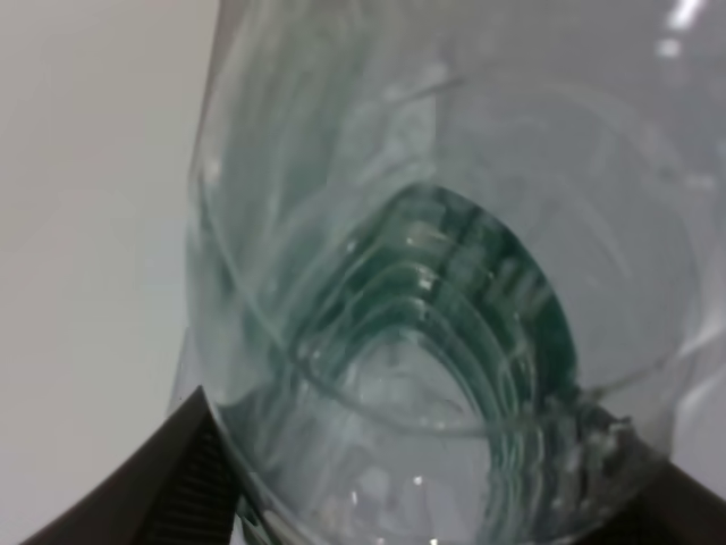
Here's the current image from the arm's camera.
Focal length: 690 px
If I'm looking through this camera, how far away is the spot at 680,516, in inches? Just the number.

3.8

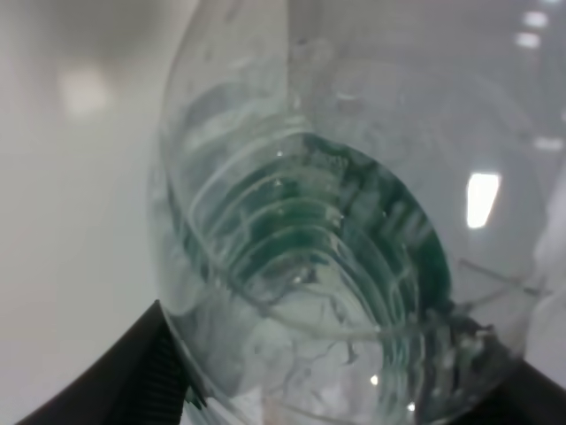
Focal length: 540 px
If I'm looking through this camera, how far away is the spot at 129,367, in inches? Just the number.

4.1

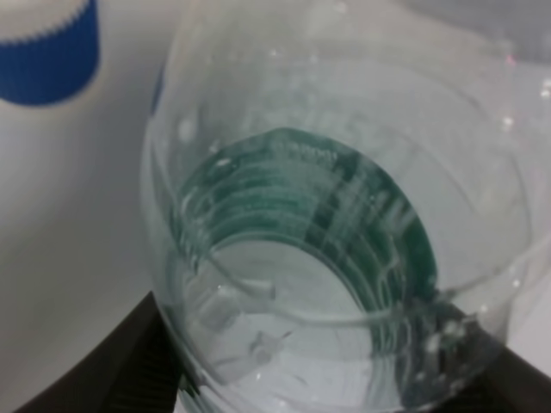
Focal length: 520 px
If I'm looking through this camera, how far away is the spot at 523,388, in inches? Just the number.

3.7

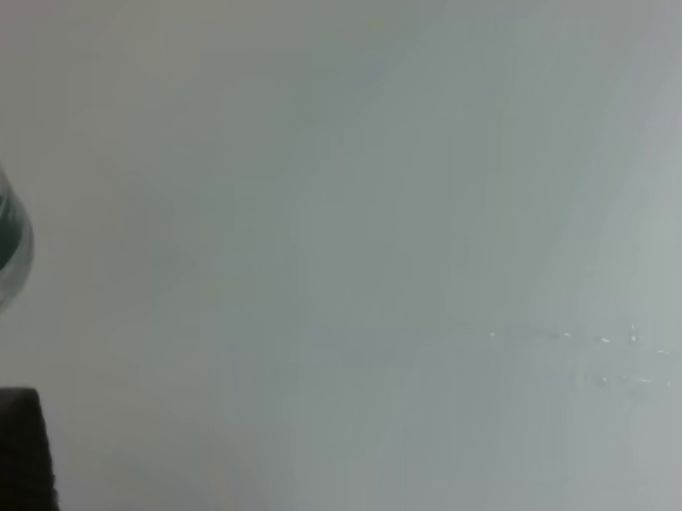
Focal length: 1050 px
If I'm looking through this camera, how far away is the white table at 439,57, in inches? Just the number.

17.9

